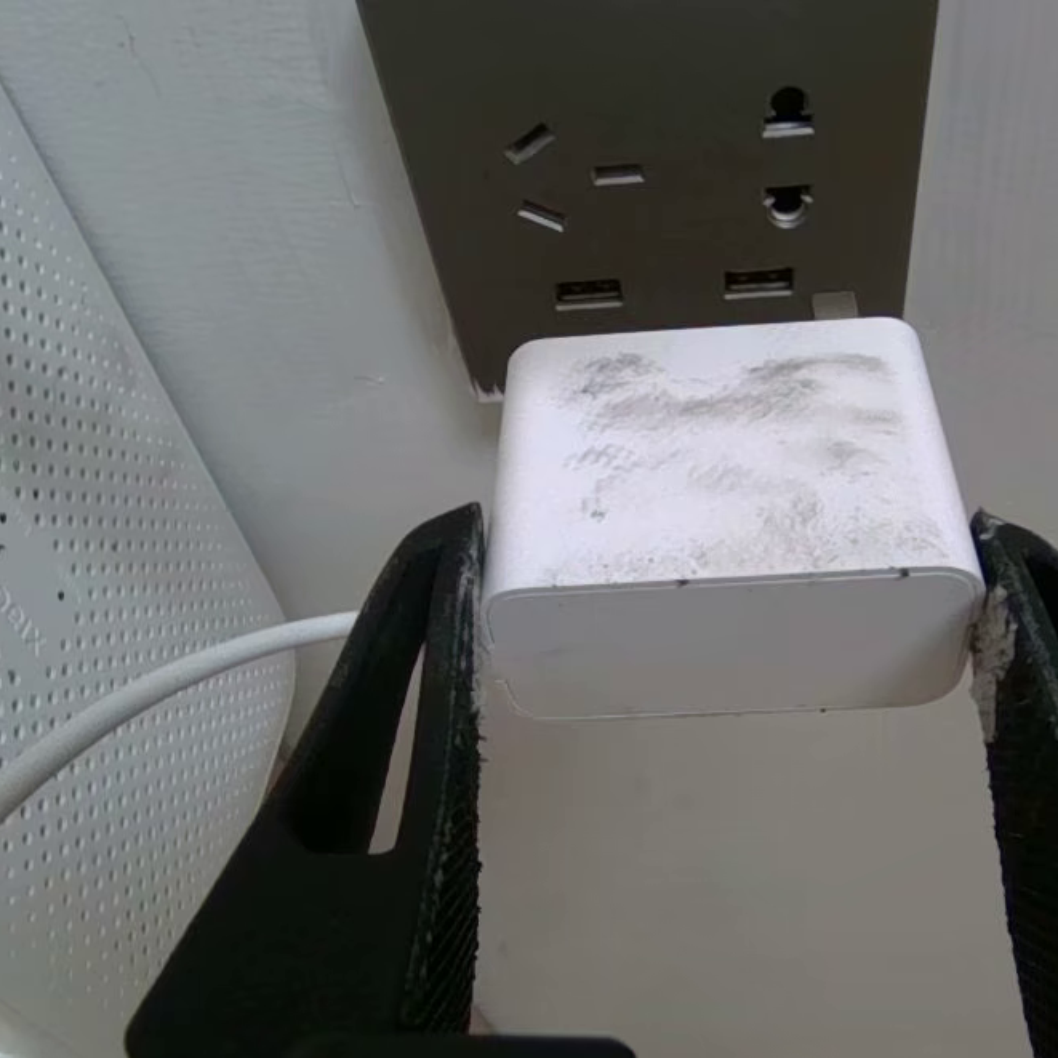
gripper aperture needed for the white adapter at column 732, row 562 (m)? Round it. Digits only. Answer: 0.05
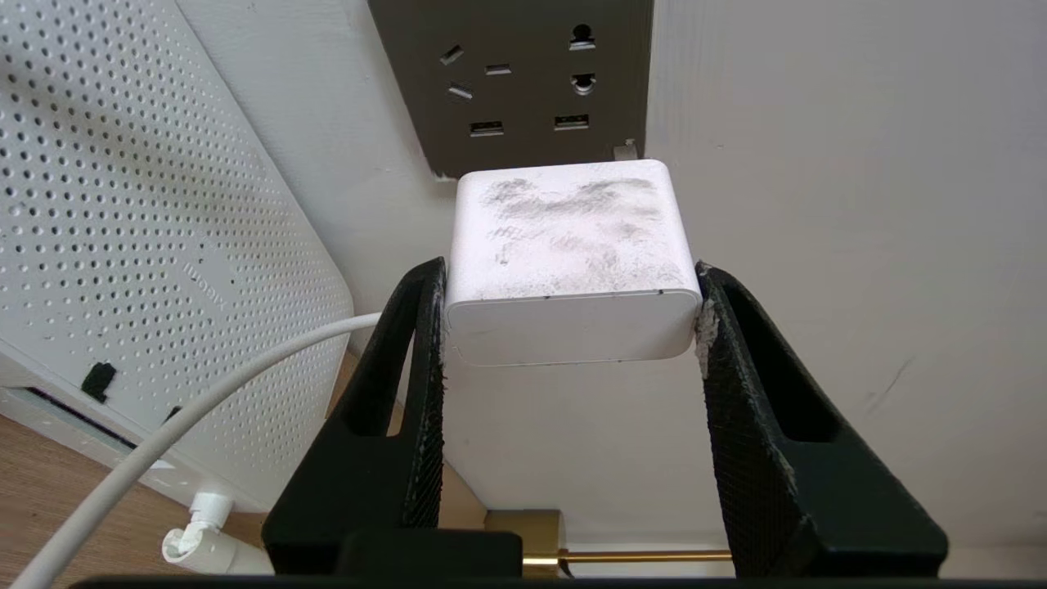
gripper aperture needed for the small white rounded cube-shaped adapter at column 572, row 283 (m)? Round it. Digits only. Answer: 0.06
